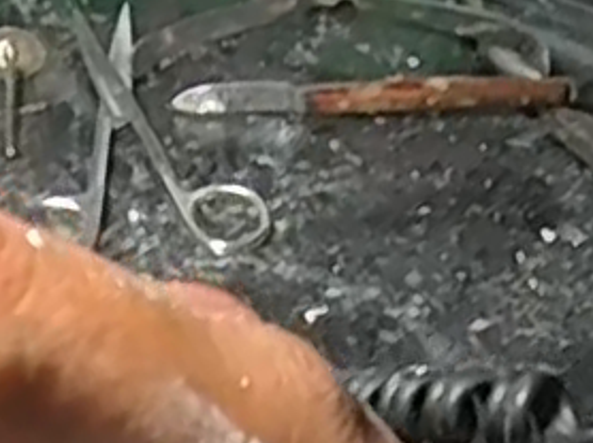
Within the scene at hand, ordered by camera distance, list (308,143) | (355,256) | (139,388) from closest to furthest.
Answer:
(139,388)
(355,256)
(308,143)

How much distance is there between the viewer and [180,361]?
0.420ft

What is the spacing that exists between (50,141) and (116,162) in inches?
0.92

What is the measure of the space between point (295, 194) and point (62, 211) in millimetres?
69

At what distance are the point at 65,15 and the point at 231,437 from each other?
357 mm

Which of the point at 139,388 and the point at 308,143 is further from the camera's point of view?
the point at 308,143

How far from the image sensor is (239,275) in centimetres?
36.1

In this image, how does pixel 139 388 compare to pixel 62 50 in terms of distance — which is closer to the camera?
pixel 139 388

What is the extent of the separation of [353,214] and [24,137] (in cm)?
10.7

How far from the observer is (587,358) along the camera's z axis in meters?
0.343

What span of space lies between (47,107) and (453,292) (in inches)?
5.85

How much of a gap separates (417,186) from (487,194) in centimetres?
2.2

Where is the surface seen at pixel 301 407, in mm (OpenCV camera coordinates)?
(1, 20, 139)

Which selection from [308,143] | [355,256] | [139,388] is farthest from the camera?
[308,143]

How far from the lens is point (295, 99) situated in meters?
0.424

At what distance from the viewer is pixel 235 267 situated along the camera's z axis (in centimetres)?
36.4

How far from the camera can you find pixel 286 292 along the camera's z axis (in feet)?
1.167

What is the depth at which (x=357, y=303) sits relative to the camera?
1.166 ft

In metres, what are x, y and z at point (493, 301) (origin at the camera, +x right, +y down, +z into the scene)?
(0.055, 0.022, 0.358)

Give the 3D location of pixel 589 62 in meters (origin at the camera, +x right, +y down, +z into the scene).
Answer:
(0.110, -0.060, 0.483)

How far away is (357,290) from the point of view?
0.359 meters

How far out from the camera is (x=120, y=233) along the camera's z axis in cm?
37.2
